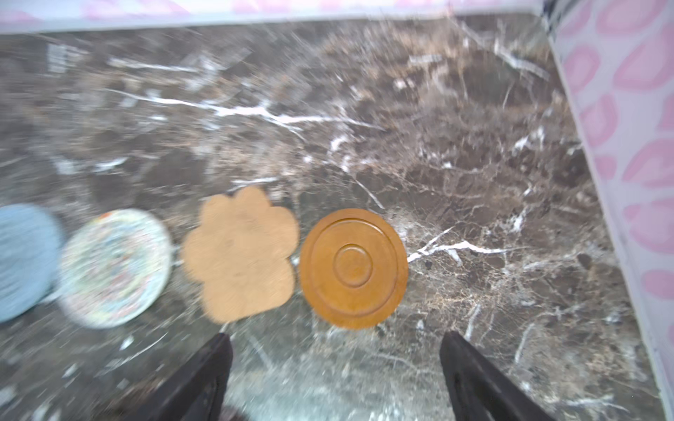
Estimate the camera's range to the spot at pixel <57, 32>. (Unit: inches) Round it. It's about 12 in away.
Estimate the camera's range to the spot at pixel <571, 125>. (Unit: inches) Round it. It's about 11 in away.
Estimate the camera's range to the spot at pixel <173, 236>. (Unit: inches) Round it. It's about 10 in away.
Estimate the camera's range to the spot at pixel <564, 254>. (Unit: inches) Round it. It's about 10 in away.
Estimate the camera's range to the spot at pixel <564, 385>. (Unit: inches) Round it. It's about 9 in away.
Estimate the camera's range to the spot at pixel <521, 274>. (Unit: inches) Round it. It's about 10 in away.
